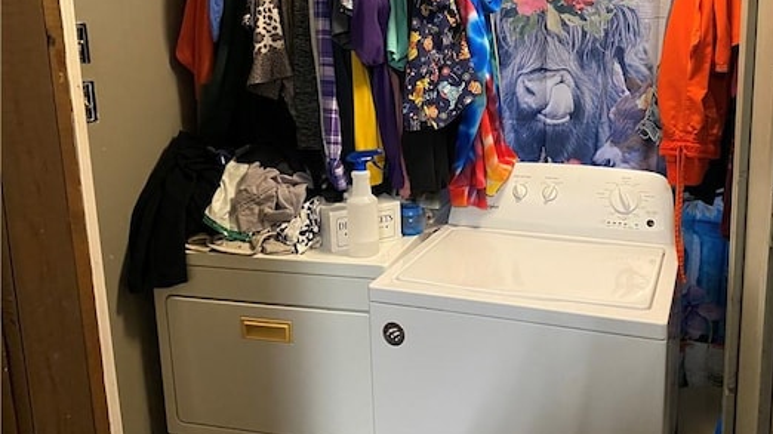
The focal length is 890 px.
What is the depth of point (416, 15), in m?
2.439
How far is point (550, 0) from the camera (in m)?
2.808
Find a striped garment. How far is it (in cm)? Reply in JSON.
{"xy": [325, 49], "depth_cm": 243.3}
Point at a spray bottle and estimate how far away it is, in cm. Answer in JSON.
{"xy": [362, 208], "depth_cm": 241.9}
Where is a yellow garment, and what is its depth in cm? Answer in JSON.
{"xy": [366, 119], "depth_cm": 251.0}
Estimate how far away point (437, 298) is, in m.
2.211
